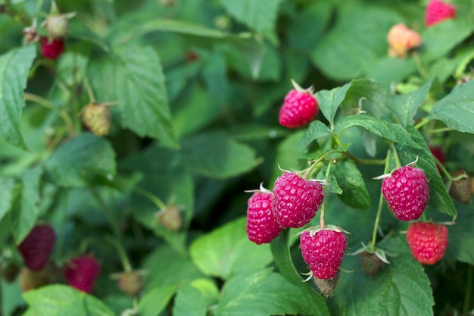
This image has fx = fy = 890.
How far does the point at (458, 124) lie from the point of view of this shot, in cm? Close to 34.9cm.
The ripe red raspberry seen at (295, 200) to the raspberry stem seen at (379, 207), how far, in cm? About 5.1cm.
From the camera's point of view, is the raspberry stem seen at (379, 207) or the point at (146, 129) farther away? The point at (146, 129) is the farther one.
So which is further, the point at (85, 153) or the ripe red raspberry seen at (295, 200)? The point at (85, 153) is the more distant one.
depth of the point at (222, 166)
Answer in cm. Looks like 54.3cm.
